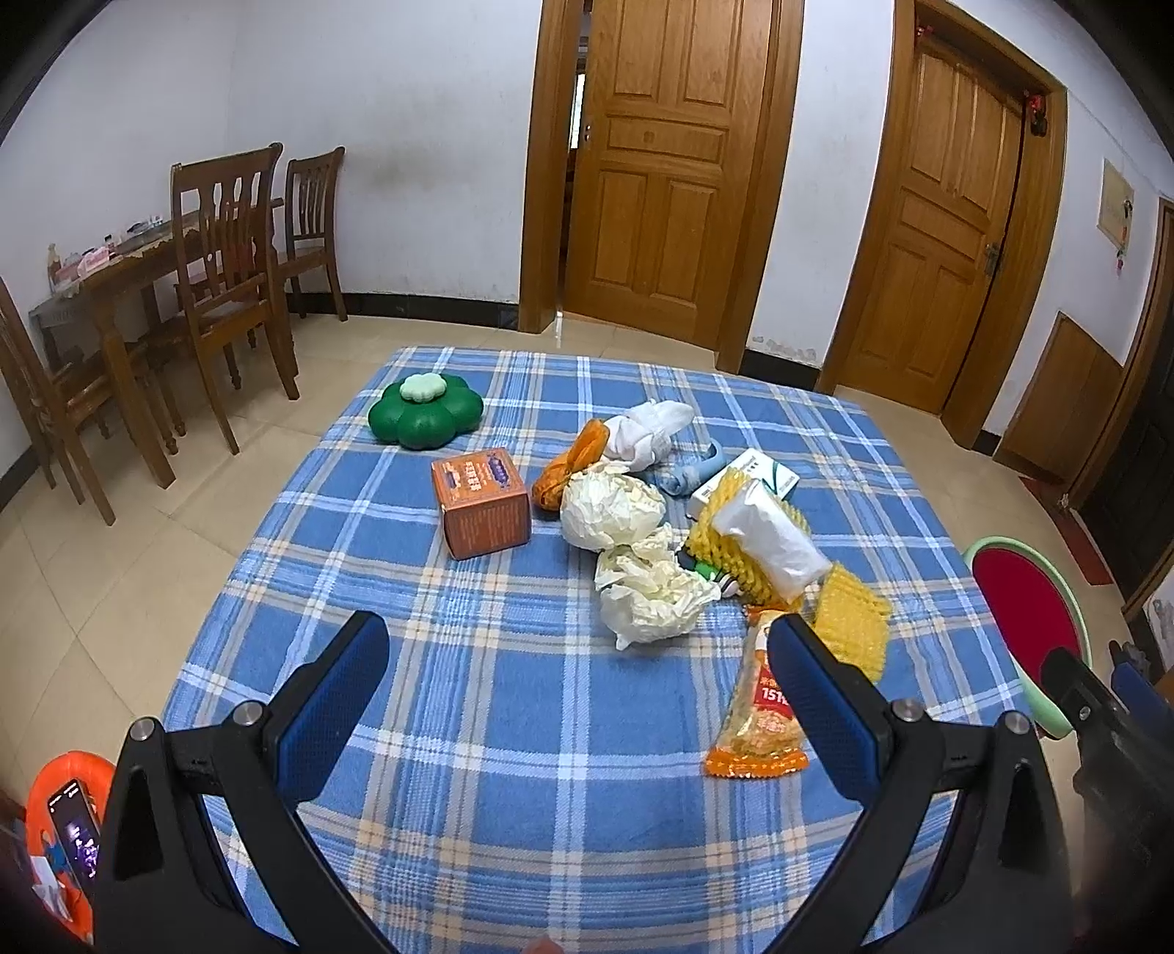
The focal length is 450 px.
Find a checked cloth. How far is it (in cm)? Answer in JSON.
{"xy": [519, 787], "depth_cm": 16.6}
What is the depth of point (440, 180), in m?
1.55
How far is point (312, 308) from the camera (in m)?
2.06
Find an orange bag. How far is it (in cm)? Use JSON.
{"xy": [760, 740], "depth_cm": 17.1}
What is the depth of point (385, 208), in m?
1.67
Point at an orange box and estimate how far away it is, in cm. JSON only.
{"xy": [478, 488], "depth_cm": 24.7}
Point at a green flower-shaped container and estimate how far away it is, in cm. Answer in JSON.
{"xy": [425, 425], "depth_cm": 32.8}
